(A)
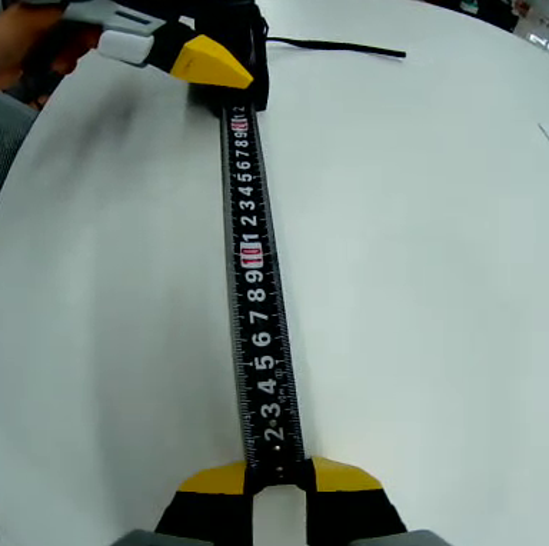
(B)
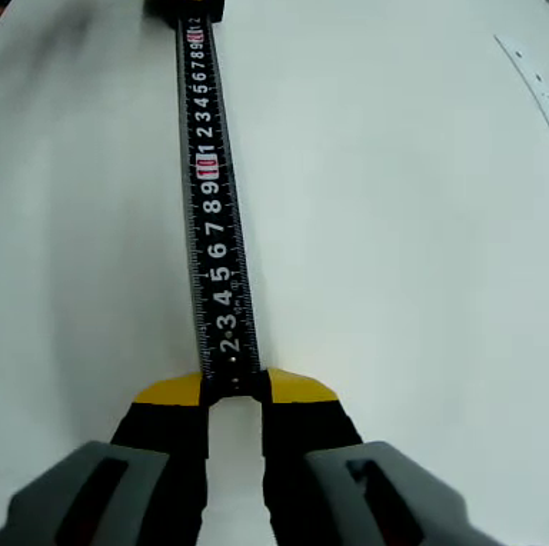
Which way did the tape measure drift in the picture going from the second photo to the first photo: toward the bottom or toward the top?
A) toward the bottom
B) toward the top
A
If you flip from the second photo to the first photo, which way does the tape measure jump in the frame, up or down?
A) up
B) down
B
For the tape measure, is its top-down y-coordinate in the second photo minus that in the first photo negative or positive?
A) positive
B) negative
B
